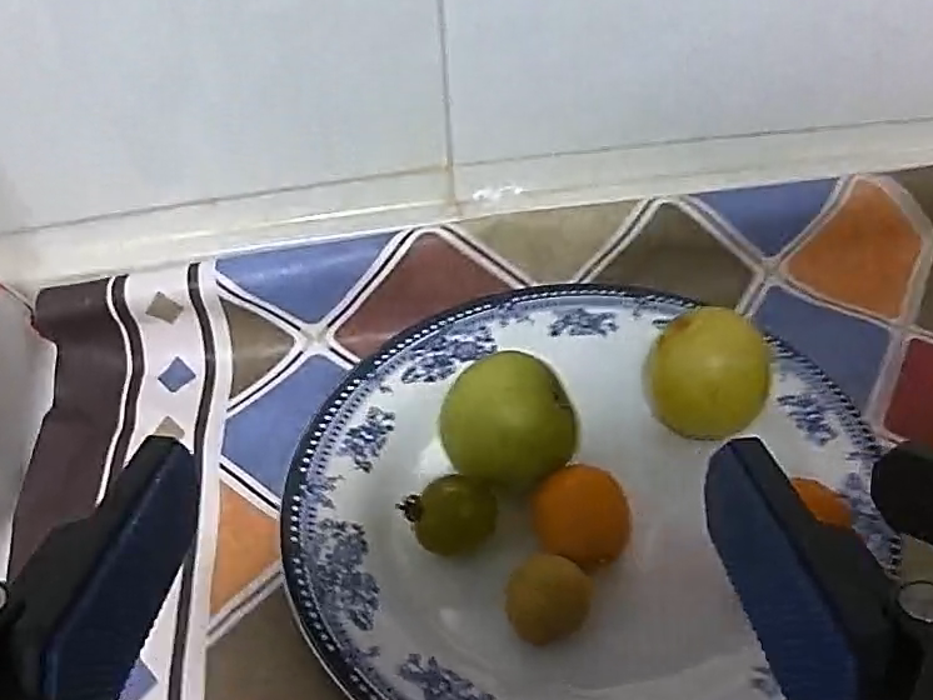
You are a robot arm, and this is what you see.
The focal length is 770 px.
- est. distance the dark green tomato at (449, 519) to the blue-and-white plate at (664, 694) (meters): 0.090
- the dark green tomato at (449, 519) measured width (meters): 0.029
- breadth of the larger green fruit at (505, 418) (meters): 0.046
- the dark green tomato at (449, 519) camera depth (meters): 0.238
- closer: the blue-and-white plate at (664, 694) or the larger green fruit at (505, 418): blue-and-white plate
